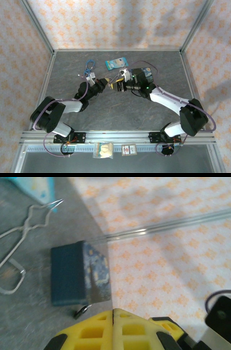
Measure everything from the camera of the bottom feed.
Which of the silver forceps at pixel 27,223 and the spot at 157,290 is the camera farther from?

the spot at 157,290

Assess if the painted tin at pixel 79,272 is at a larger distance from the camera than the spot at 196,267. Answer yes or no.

no

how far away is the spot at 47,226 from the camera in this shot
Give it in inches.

~11.8 inches

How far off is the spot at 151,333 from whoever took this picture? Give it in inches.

~2.4 inches

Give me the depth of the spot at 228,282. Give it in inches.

~26.1 inches

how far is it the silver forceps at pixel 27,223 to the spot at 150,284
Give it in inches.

~25.2 inches

